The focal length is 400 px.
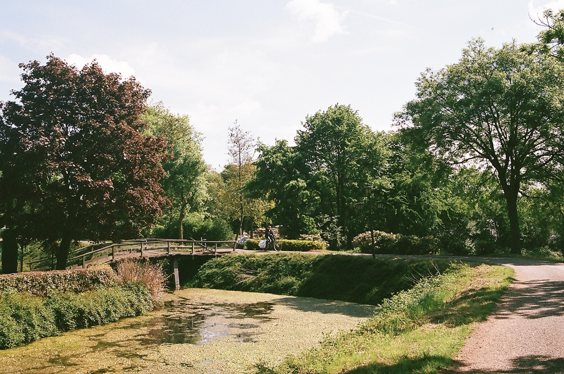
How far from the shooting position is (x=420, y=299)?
1301cm

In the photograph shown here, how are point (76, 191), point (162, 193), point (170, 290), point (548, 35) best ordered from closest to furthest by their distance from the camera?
point (548, 35)
point (76, 191)
point (162, 193)
point (170, 290)

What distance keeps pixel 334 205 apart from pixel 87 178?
89.6ft

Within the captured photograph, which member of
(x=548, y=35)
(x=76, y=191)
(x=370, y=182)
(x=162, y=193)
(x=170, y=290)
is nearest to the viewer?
(x=548, y=35)

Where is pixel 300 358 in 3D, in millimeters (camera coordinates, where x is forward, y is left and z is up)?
(9133, -419, -3886)

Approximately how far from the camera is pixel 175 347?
1240cm

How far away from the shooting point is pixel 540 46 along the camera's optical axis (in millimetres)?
13680

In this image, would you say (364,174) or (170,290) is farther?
(364,174)

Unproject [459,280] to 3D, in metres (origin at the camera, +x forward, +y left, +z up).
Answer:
(15.52, -6.83, -3.57)

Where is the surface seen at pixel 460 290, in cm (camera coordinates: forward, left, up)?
(1329, -586, -339)

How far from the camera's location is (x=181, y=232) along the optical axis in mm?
42406

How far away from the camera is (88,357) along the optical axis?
1136cm

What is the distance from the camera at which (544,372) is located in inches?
235

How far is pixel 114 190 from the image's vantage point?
19594mm

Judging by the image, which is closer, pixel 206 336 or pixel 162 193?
pixel 206 336

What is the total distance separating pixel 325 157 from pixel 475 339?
31.0m

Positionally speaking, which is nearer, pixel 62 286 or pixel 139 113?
pixel 62 286

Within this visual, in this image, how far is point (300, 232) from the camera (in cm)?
3728

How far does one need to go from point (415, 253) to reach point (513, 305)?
1712 centimetres

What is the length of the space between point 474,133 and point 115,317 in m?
24.2

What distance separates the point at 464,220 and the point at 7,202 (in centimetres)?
3252

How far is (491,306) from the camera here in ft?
33.2

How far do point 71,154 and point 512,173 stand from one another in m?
26.7
